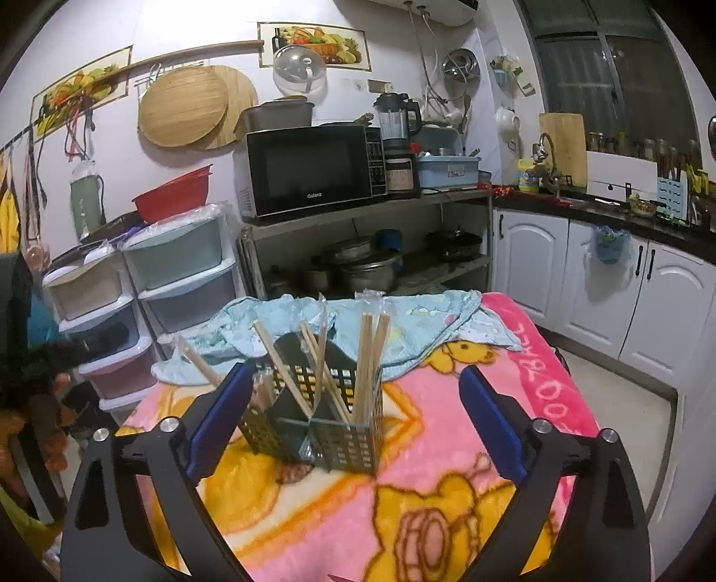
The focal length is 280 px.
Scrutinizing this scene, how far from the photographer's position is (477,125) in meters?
1.34

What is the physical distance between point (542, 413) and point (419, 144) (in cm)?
119.6

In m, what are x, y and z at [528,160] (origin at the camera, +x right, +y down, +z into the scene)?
(1.116, -0.856, 1.359)

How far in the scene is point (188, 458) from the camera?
0.06 metres

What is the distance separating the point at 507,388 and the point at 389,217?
3.823 feet

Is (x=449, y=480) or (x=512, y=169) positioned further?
(x=512, y=169)

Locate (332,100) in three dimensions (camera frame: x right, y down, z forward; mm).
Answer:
(-106, -905, 1050)

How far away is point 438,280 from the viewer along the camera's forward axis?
3.808ft

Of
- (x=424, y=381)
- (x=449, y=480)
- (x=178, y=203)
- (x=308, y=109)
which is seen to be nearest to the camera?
(x=449, y=480)

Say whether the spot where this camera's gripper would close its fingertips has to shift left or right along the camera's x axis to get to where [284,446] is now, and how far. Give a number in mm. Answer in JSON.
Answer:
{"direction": "left", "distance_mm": 86}

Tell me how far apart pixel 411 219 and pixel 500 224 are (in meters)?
0.49

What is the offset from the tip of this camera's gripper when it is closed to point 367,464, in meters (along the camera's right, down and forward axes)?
(0.012, 0.154, 0.137)

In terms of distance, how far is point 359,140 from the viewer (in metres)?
0.79

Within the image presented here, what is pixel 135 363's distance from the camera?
674 mm

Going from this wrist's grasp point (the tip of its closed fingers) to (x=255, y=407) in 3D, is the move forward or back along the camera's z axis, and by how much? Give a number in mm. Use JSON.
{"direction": "forward", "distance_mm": 130}

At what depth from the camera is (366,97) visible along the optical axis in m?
1.12

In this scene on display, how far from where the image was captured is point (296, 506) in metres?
0.24

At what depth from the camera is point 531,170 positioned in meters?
1.30

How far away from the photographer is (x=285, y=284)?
1.05 metres

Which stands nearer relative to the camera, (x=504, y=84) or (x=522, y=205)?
(x=522, y=205)

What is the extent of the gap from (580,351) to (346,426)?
4.537 feet

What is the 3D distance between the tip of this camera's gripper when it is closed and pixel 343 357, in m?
0.17

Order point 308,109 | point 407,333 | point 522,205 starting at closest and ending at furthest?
point 407,333 < point 308,109 < point 522,205

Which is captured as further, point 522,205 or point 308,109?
point 522,205

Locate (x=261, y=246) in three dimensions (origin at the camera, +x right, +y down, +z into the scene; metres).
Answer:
(-0.399, -0.204, 1.111)

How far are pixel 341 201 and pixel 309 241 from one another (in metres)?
0.40

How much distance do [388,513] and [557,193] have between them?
66.67 inches
